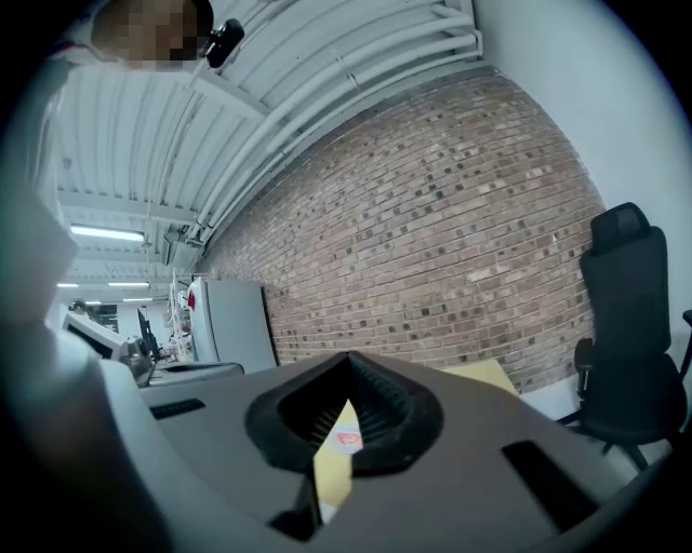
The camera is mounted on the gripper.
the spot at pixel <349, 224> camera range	107.1 centimetres
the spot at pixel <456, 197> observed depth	74.7 centimetres
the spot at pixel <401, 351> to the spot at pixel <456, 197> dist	93.0 centimetres
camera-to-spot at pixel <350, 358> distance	10.1 centimetres
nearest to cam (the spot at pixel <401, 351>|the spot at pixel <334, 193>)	The spot at pixel <401, 351>
